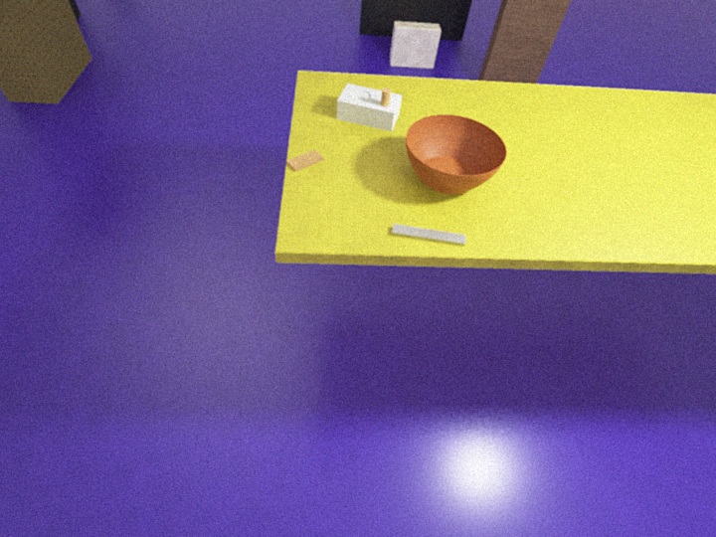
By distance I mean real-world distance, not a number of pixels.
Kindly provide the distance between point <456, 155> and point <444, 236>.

240 mm

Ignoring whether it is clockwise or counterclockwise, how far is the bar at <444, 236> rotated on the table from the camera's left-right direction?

8 degrees

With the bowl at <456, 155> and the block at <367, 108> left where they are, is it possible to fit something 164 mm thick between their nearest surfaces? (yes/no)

no

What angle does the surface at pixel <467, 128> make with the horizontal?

73 degrees

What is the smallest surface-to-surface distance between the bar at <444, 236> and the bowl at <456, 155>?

89 mm

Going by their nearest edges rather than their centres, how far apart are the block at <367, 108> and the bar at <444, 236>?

294 mm

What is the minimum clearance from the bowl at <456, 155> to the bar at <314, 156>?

167 mm

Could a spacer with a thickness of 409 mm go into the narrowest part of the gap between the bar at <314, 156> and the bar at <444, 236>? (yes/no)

no

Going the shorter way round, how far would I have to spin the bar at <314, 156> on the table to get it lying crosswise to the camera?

38 degrees

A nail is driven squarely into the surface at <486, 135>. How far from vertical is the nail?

76 degrees

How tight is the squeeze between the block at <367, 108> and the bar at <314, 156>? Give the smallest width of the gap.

130 mm

